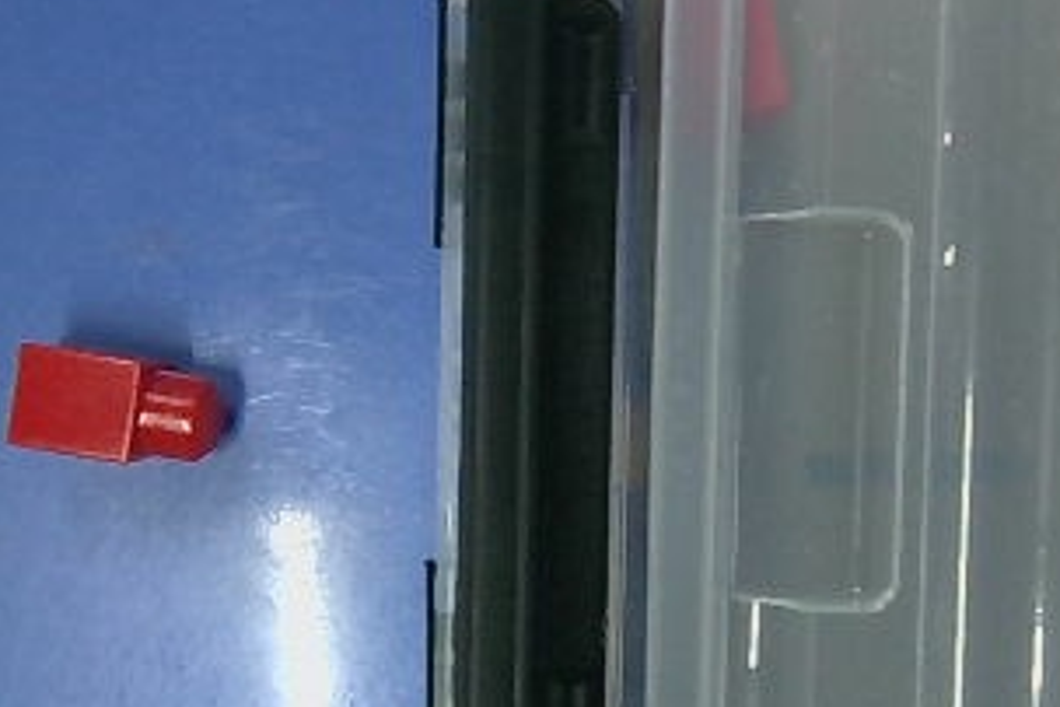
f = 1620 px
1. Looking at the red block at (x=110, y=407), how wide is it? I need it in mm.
I'd say 31mm.
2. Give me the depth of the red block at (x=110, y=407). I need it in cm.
I'd say 48.1cm.
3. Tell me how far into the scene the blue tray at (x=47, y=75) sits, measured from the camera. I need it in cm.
It's 50.6cm away.
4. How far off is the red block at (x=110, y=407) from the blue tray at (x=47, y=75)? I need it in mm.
approx 112mm
